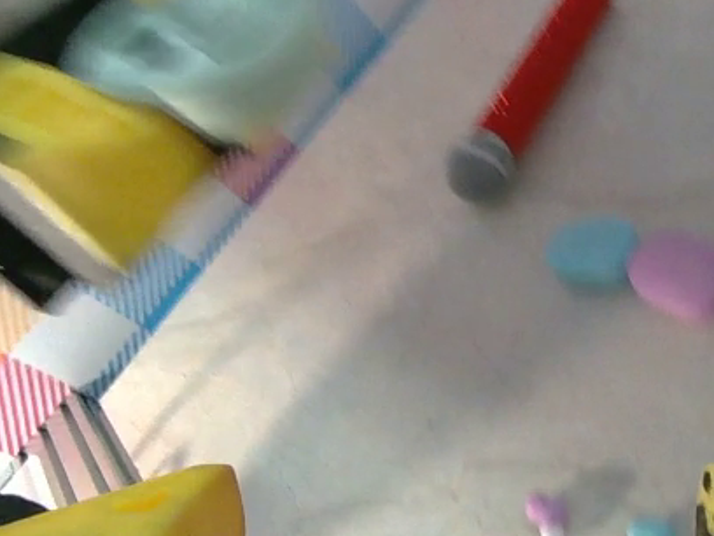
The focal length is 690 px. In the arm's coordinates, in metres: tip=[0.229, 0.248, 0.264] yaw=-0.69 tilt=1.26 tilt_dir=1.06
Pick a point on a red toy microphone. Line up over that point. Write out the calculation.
Red toy microphone: at (483, 163)
Where the gripper would land: below the picture
Error right in the picture: about -0.101 m
Error up in the picture: about 0.337 m
Picture right, in the arm's axes = (cos(yaw), sin(yaw)) = (cos(-0.69), sin(-0.69)) = (0.771, -0.637)
Picture up, in the arm's axes = (-sin(yaw), cos(yaw)) = (0.637, 0.771)
Move = error right * picture right + error up * picture up = -0.101 * (0.771, -0.637) + 0.337 * (0.637, 0.771) = (0.137, 0.324) m
Target = tip + move = (0.229, 0.248) + (0.137, 0.324) = (0.366, 0.572) m
Length of the move = sqrt(0.137^2 + 0.324^2) = 0.352 m
Already lined up (within 0.02 m)? 0.352 >= 0.02, so no
